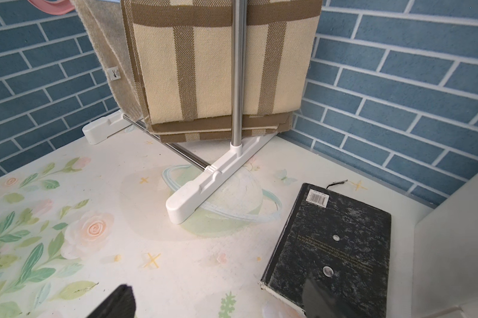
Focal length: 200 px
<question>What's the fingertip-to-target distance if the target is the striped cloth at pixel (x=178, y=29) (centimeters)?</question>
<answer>Estimated at 30.3 cm.</answer>
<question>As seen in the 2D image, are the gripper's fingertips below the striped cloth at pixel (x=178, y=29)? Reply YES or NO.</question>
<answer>YES.</answer>
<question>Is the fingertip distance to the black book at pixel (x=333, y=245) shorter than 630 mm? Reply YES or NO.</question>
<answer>YES</answer>
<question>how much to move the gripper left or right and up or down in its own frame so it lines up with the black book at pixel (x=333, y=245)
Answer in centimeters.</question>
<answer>It's 18.8 cm to the right and 14.8 cm down in the gripper's frame.</answer>
